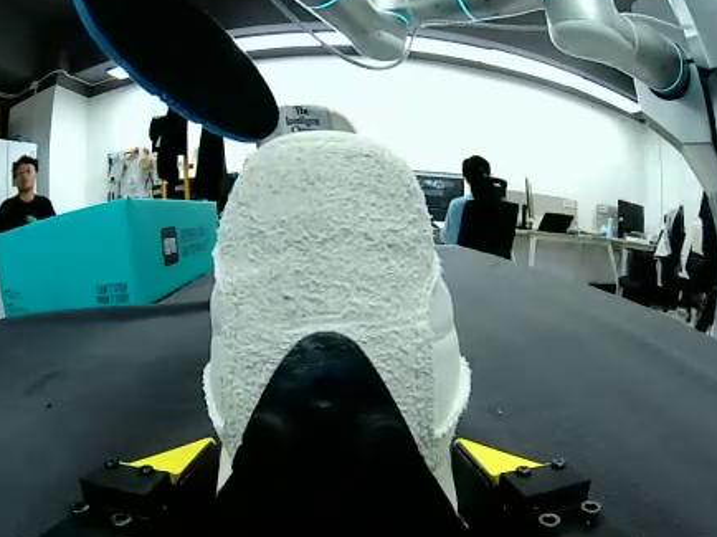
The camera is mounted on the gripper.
Depth order question: does point x=299, y=50 come after point x=593, y=496 going away from the camera? Write 1 for yes and 0 for no.
Answer:
1
Based on this photo, what's the distance between point x=593, y=496 and point x=299, y=50? No need to be exact. Write numbers in words.
Answer:
Three hundred sixty-seven centimetres
For this image, determine the depth of point x=286, y=218. No need to be exact. Write numbers in words.
Answer:
Eight centimetres
Pick the nearer of point x=194, y=339 and point x=546, y=481.
Answer:
Point x=546, y=481
